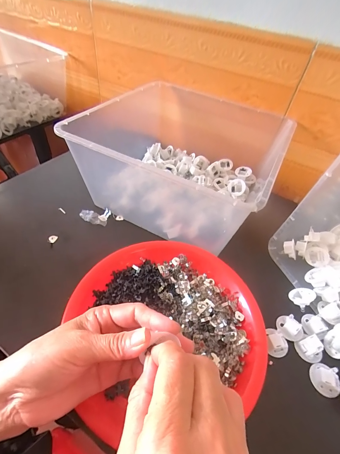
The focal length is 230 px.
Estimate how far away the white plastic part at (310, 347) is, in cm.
28.5
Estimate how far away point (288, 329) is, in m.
0.292
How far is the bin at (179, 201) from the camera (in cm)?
42.1
